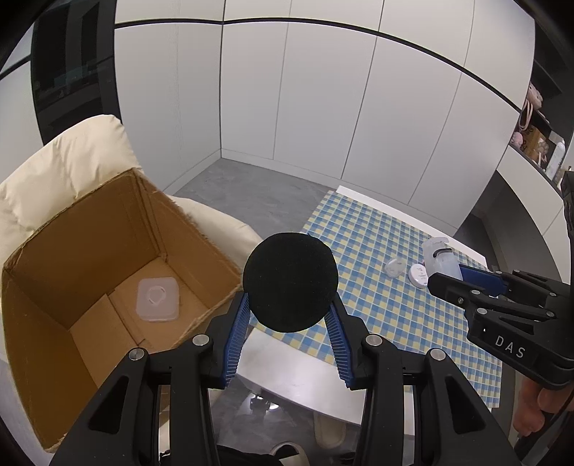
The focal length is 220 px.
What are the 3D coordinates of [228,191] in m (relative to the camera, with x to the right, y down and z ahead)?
(-0.355, -0.253, 1.310)

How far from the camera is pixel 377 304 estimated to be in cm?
37.2

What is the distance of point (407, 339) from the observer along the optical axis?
12.74 inches

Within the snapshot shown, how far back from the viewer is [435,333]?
332 mm

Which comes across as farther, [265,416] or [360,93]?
[360,93]

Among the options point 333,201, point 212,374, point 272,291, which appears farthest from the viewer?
point 333,201

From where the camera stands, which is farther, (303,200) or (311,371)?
(303,200)

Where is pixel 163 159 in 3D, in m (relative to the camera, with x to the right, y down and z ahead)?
(-0.682, -0.416, 1.049)

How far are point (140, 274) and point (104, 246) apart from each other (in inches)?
4.50

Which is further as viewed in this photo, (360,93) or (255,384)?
(360,93)

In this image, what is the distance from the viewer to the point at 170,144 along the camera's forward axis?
105.0cm

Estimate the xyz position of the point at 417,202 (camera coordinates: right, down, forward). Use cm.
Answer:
(84.0, -20.8, 125.4)

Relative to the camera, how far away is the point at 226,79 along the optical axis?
45.23 inches

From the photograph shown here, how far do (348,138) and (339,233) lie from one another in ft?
2.996

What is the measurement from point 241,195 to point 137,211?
985 mm

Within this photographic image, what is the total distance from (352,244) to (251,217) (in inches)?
31.03

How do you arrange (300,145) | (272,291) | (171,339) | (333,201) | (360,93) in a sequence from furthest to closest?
(300,145), (360,93), (333,201), (171,339), (272,291)

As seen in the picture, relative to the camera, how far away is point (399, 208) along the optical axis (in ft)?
4.405

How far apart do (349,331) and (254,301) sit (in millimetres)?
56

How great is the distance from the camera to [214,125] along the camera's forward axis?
1352mm

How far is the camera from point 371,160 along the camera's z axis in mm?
1209

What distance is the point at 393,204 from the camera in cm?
134.0

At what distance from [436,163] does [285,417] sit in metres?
1.427
